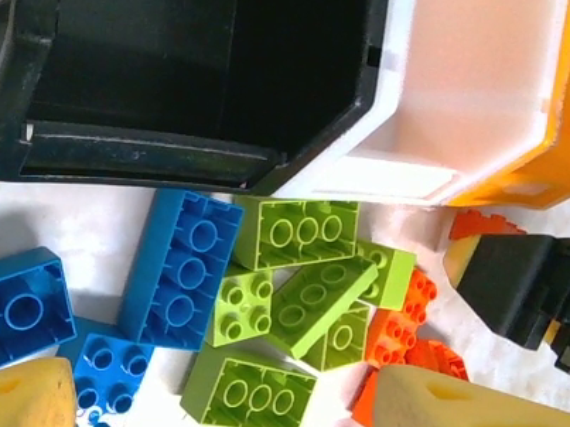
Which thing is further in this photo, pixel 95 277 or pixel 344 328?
pixel 344 328

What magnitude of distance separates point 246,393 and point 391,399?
186mm

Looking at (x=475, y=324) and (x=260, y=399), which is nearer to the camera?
(x=260, y=399)

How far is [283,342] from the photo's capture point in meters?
0.265

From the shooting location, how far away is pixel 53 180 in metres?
0.173

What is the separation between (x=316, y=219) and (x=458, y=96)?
10.2 centimetres

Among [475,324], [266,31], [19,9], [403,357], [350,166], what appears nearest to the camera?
[19,9]

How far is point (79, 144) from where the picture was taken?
0.543ft

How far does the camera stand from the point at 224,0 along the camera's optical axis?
232 millimetres

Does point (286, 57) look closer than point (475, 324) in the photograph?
Yes

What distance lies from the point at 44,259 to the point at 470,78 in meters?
0.224

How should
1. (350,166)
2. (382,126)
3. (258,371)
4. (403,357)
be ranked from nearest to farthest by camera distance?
1. (350,166)
2. (258,371)
3. (382,126)
4. (403,357)

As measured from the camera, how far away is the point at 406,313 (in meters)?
0.344

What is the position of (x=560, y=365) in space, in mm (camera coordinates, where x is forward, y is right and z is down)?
(314, 144, 80)

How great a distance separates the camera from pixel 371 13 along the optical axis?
187mm

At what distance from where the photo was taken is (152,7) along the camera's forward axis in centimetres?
21.3

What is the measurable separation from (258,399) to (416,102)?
181 millimetres

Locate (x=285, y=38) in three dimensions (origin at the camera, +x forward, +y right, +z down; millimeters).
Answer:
(213, 0, -67)

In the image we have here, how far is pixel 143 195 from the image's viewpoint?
231 mm

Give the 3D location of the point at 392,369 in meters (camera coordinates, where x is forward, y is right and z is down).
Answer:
(0.090, 0.016, 0.024)

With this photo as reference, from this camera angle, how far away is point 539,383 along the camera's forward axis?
516mm

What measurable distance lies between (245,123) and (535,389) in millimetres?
411

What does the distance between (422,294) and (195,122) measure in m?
0.193
